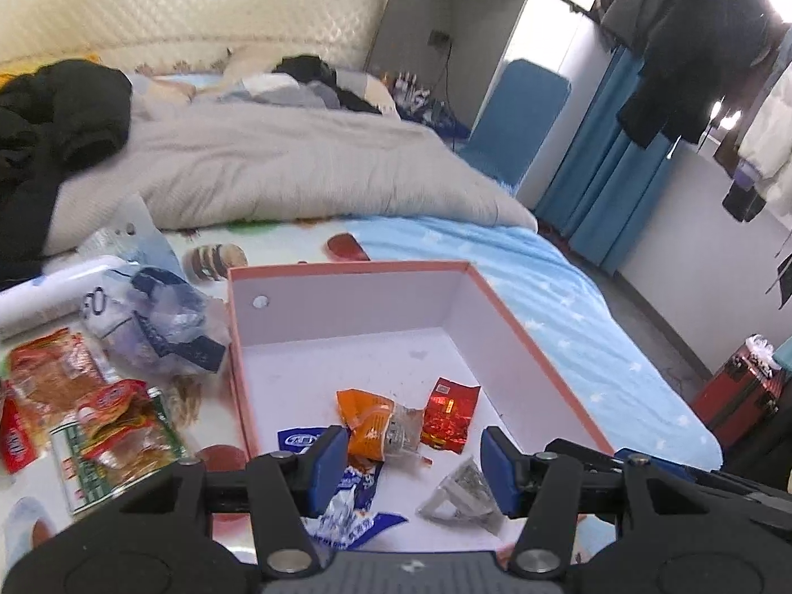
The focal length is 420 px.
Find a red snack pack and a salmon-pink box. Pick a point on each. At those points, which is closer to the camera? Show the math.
Red snack pack: at (451, 404), depth ≈ 49.2 cm
Salmon-pink box: at (386, 328), depth ≈ 55.7 cm
Depths: 49.2 < 55.7
Closer: red snack pack
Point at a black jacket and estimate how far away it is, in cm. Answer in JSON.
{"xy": [708, 40], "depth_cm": 75.3}
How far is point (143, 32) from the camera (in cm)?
104.8
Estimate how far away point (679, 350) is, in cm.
197.4
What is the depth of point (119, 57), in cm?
106.0
